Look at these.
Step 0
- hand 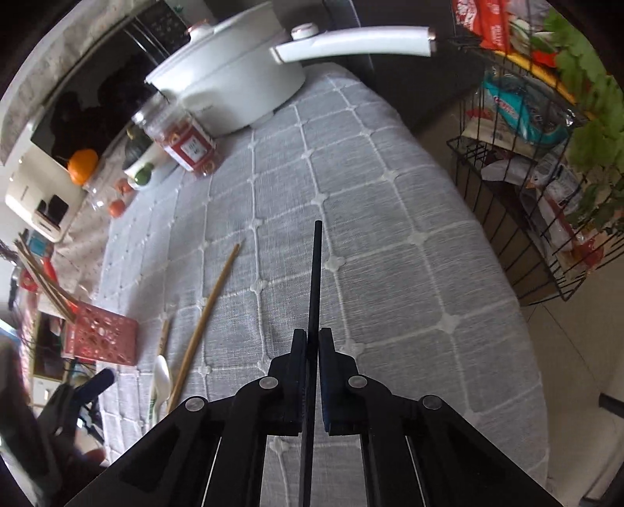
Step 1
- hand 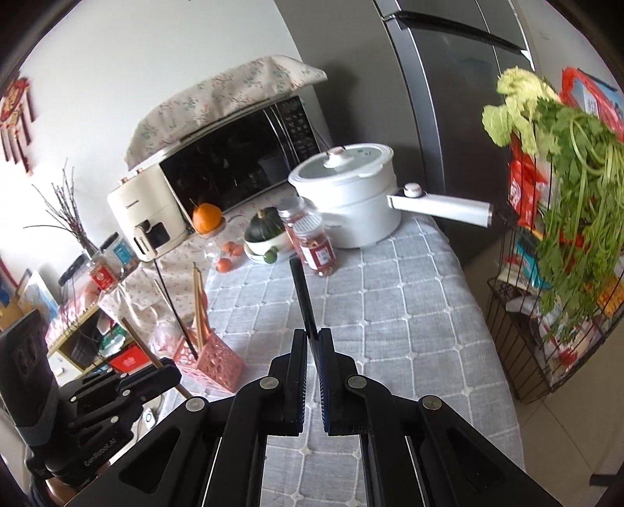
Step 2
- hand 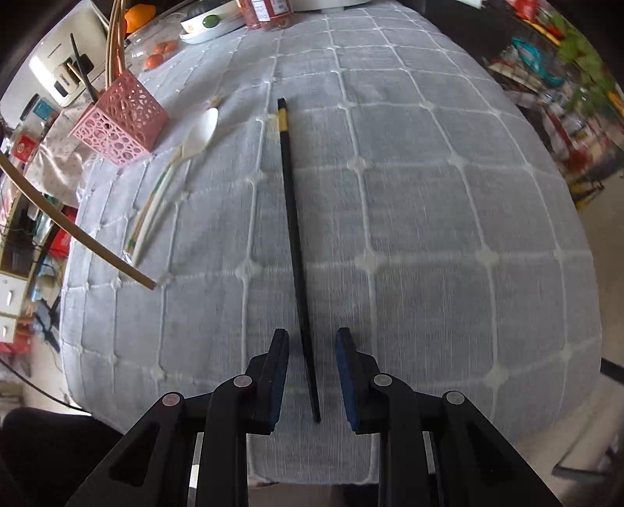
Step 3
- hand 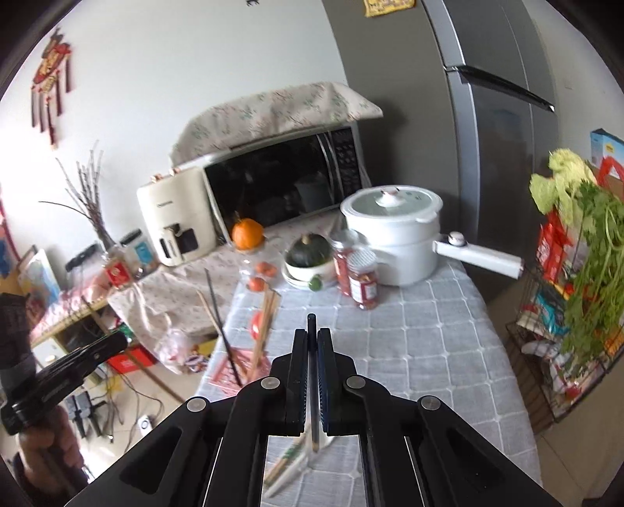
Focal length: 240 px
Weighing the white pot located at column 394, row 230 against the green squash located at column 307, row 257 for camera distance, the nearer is the white pot.
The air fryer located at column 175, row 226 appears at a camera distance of 64cm.
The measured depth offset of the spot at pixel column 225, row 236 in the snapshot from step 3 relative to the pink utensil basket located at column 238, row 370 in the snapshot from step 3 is 31cm.
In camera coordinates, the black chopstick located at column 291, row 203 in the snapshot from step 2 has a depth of 15cm.
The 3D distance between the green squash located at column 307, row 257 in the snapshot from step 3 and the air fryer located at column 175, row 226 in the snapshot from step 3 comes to 43cm.
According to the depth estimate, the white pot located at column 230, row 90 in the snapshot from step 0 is 24cm from the camera.
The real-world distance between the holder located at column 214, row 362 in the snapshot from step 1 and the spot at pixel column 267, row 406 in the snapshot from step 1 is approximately 31cm.
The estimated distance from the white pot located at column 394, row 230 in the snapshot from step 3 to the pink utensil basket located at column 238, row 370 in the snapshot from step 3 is 38cm.
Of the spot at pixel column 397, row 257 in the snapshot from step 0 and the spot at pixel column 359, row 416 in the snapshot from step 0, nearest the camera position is the spot at pixel column 359, row 416 in the snapshot from step 0.
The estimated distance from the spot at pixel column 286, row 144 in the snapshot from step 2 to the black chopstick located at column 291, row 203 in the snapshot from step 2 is 5cm.
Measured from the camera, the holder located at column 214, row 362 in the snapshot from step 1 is 34cm away.
